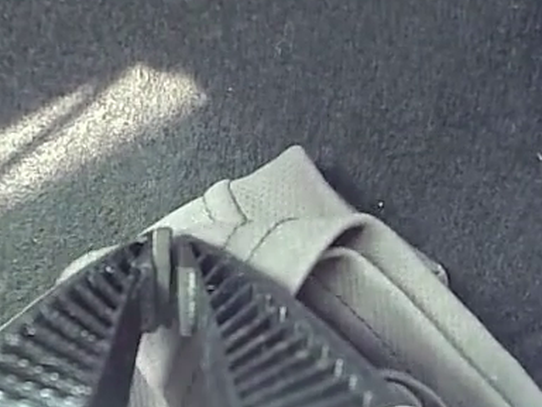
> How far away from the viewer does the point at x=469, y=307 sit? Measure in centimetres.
about 16 centimetres
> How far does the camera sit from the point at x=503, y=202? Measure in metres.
about 0.16 metres
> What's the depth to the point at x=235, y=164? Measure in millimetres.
about 150 millimetres
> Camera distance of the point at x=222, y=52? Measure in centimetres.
about 15 centimetres
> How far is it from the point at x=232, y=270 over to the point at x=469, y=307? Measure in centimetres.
about 7 centimetres
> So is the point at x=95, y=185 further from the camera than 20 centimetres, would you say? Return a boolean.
false
